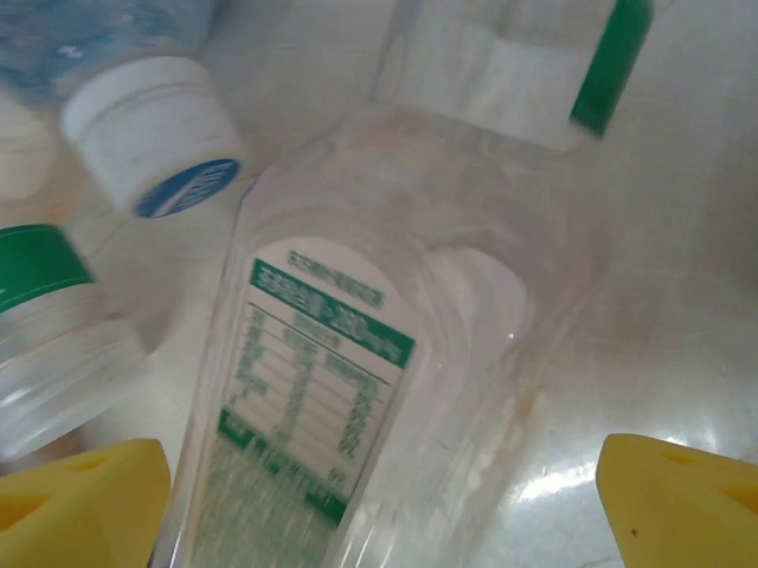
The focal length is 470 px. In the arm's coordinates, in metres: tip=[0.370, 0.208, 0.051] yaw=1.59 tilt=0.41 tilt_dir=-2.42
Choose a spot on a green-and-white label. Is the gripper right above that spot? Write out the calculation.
Green-and-white label: pixel (40, 265)
Spot straight below the gripper: (380, 460)
Error right in the picture ≈ -0.086 m
Error up in the picture ≈ 0.039 m
Picture right, in the arm's axes = (cos(yaw), sin(yaw)) = (cos(1.59), sin(1.59)) = (-0.019, 1.000)
Picture up, in the arm's axes = (-sin(yaw), cos(yaw)) = (-1.000, -0.019)
Move = error right * picture right + error up * picture up = -0.086 * (-0.019, 1.000) + 0.039 * (-1.000, -0.019) = (-0.037, -0.087) m
Target = tip + move = (0.370, 0.208) + (-0.037, -0.087) = (0.333, 0.121) m
Length of the move = sqrt((-0.037)^2 + (-0.087)^2) = 0.095 m
Lined up (within 0.02 m)? 0.095 >= 0.02, so no
